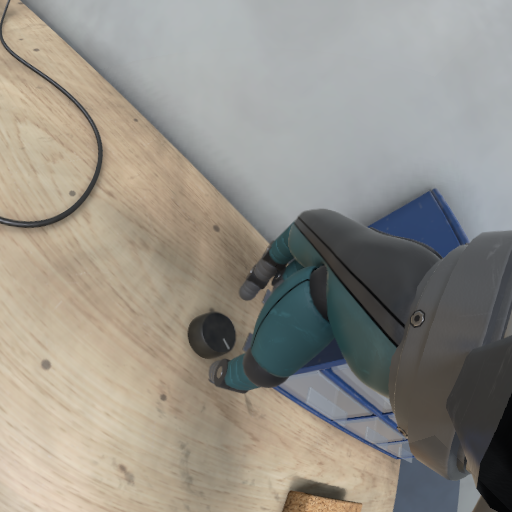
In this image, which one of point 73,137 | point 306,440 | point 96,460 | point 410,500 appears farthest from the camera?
point 410,500

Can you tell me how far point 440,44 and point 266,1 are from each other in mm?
161

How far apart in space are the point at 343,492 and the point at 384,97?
1.412ft

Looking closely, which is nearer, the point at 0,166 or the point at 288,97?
the point at 0,166

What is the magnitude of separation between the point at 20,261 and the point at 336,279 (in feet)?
0.61

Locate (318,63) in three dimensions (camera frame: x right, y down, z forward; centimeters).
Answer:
(5.6, -17.4, 19.1)

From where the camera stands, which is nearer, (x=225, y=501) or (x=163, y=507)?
(x=163, y=507)

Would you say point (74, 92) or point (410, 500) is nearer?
point (74, 92)

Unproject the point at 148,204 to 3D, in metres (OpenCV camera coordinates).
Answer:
(-0.098, -0.047, 0.225)

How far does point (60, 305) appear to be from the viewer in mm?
138

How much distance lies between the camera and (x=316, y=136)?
0.24 meters

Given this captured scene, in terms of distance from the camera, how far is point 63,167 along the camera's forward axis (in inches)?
6.84

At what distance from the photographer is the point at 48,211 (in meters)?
0.15

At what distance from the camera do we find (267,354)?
98 millimetres

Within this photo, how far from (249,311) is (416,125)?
0.24 meters

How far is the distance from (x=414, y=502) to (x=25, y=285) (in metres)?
1.15

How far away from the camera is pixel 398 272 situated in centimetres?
6.2

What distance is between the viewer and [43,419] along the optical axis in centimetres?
9.8

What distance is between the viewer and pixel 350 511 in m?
0.17

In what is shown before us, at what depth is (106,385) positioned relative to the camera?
5.41 inches

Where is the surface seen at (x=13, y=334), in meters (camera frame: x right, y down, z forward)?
(-0.146, 0.047, 0.107)

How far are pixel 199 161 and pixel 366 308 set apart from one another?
0.909ft

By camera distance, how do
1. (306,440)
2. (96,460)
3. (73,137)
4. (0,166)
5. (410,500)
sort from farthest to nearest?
(410,500), (306,440), (73,137), (0,166), (96,460)
